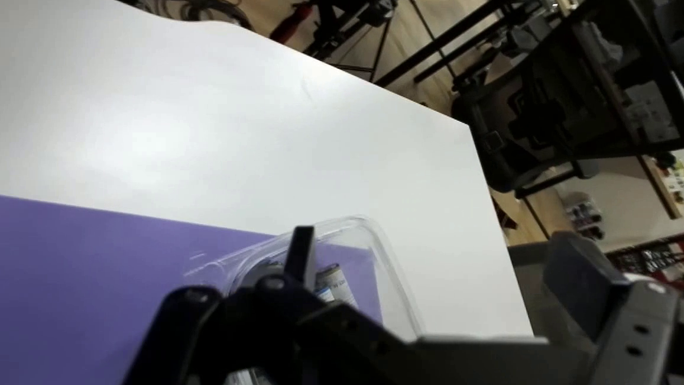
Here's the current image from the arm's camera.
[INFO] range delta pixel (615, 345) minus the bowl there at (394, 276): -37.9cm
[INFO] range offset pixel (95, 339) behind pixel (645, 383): 19.2cm
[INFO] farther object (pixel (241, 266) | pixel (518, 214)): pixel (518, 214)
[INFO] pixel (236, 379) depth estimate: 28.7cm
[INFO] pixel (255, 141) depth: 40.6cm
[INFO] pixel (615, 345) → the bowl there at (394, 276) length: 38.3cm
